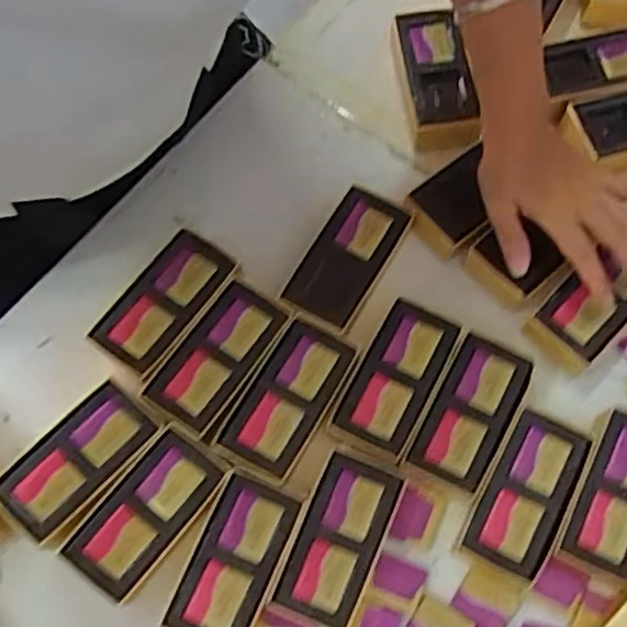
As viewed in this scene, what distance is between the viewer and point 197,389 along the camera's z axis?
483 millimetres

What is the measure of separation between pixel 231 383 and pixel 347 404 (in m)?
0.08

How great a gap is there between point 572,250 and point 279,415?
0.769 ft

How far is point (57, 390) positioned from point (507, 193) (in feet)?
1.19

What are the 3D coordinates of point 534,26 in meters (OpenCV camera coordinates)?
(0.147, -0.188, 0.483)

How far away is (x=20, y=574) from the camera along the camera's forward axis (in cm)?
46.5

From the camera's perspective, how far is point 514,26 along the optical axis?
1.587ft

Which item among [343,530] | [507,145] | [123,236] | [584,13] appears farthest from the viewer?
[584,13]

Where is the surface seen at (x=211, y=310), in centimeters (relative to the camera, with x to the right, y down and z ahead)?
(-7.5, -0.1, 50.6)

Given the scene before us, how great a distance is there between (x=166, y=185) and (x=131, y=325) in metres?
0.14

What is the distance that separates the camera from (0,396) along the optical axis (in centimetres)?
50.8

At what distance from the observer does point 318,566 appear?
0.43 meters

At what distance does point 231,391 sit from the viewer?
0.48 meters

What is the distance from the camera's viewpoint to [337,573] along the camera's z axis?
0.43 metres

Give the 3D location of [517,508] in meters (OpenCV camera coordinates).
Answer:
(0.139, 0.133, 0.451)

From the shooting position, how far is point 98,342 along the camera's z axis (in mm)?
499

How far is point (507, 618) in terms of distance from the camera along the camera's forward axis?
442 millimetres

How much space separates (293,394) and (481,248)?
18.2 cm

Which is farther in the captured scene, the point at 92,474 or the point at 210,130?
the point at 210,130

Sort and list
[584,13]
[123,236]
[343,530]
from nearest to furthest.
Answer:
[343,530]
[123,236]
[584,13]

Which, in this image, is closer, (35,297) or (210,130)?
(35,297)

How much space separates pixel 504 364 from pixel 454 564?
147 mm

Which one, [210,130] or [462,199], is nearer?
[210,130]
